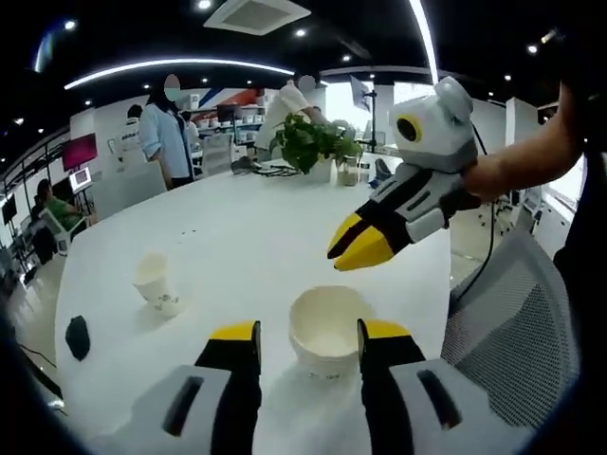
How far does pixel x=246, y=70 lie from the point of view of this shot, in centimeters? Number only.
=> 395.3
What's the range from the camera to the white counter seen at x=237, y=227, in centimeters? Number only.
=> 50.7
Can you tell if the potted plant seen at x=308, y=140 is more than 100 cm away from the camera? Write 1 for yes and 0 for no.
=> 0
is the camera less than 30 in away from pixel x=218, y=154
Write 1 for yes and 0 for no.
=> 0
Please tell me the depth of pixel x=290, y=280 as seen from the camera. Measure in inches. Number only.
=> 13.4
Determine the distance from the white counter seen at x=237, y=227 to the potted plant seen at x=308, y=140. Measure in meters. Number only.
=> 0.430
